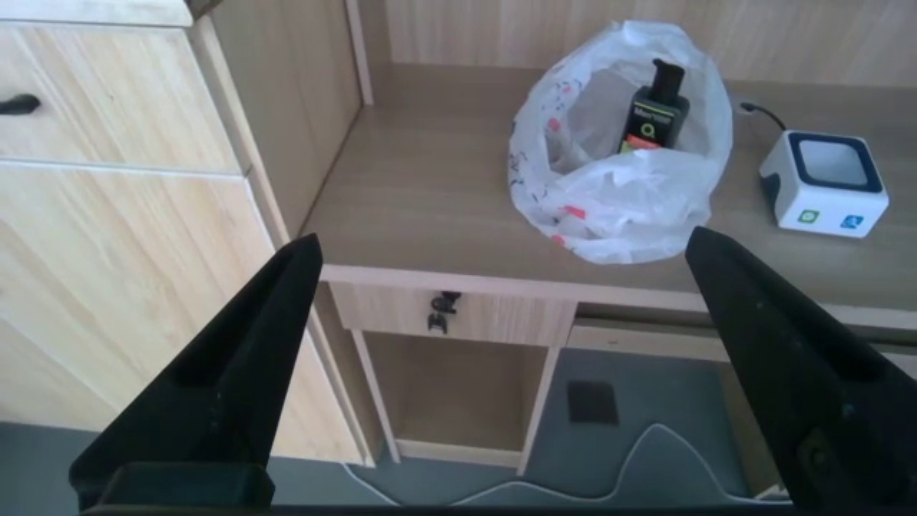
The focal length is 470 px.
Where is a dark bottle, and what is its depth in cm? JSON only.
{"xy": [652, 112], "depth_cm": 54.8}
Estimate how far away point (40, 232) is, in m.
0.508
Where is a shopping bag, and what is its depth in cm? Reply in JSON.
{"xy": [616, 158], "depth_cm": 40.6}
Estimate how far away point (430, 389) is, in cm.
100.9
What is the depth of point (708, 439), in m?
1.059
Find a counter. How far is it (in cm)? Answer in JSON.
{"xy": [430, 214], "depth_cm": 55.4}
